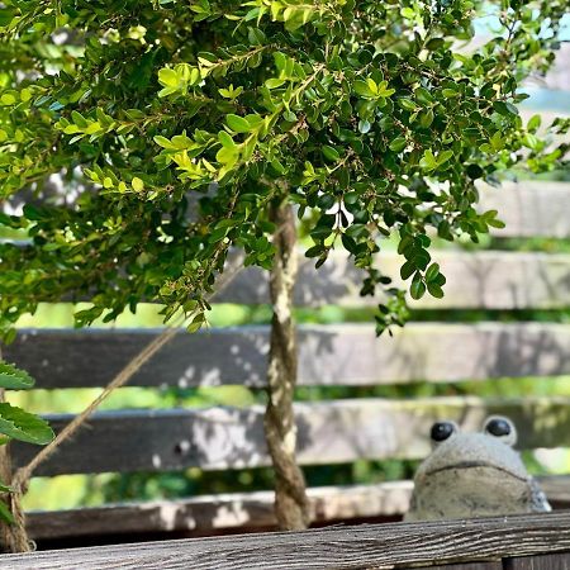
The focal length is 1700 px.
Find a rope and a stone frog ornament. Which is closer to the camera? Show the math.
Rope: at (89, 411), depth ≈ 186.7 cm
Stone frog ornament: at (474, 475), depth ≈ 206.3 cm
Depths: 186.7 < 206.3
Closer to the camera: rope
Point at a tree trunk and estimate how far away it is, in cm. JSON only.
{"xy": [285, 379], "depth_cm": 210.9}
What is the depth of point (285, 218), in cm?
209.8
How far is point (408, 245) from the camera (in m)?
1.660
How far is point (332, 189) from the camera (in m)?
1.692
